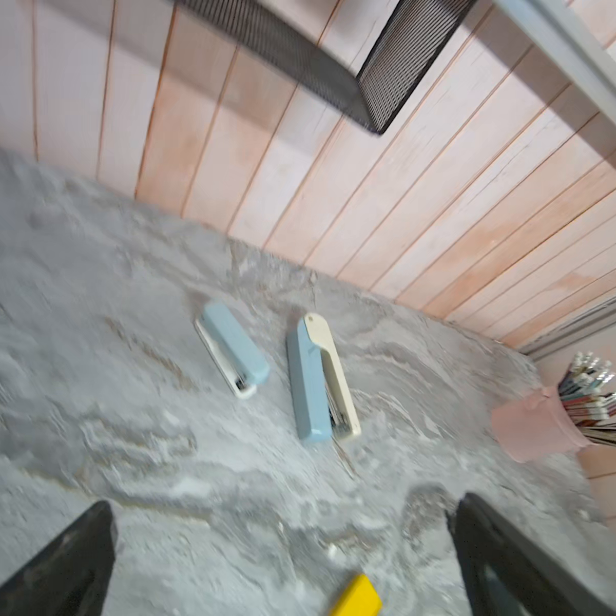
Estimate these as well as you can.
**Question:** What's the actual width across the pink cup (cm)?
**Answer:** 10.7 centimeters.

**Question:** What's the physical length of the stapler at (241, 362) (cm)?
**Answer:** 10.3 centimeters.

**Question:** What's the straight distance from the pink cup at (536, 430) over to the stapler at (241, 362) (cm)?
**Answer:** 47.4 centimeters.

